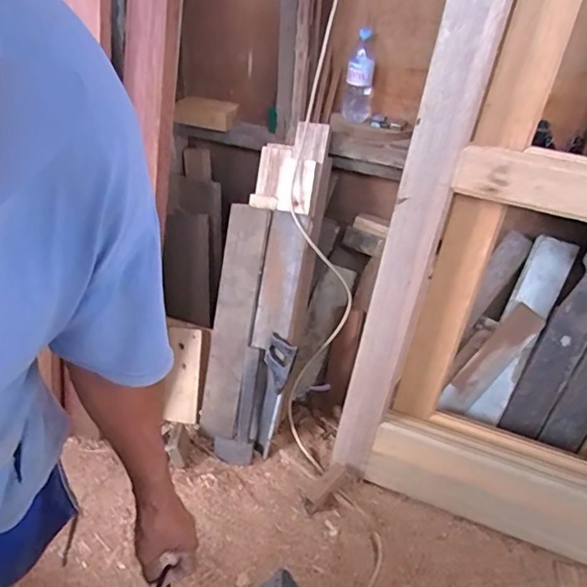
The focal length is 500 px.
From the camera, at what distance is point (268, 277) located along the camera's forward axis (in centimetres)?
135.9

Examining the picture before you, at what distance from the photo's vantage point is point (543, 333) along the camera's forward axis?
4.429ft

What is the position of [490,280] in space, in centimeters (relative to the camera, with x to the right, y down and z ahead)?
(58.7, -3.8, 149.1)

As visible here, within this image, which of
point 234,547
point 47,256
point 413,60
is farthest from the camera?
point 413,60

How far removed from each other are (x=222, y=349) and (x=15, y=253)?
3.870ft

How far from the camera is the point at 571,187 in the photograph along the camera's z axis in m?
0.904

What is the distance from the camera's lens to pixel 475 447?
48.87 inches

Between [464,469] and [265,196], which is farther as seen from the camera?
[265,196]

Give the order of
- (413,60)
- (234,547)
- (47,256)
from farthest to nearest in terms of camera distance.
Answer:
1. (413,60)
2. (234,547)
3. (47,256)

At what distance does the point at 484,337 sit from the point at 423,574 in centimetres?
64.9

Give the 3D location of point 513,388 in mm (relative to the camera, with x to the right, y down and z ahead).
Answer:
(628, 270, 1431)

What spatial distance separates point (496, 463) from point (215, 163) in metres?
1.139

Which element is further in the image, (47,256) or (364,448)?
(364,448)

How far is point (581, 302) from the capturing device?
1.250 m

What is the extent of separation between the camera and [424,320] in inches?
46.59

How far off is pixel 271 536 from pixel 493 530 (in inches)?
22.13

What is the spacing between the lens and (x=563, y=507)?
1.163 metres

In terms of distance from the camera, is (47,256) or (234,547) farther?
(234,547)

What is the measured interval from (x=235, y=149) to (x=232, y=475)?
933 mm

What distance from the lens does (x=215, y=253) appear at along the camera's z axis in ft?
5.169

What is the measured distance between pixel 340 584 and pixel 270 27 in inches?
54.42

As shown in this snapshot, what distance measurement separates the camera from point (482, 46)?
2.779ft

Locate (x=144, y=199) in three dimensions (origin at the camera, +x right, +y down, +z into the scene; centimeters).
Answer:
(-9.6, -6.1, 32.2)
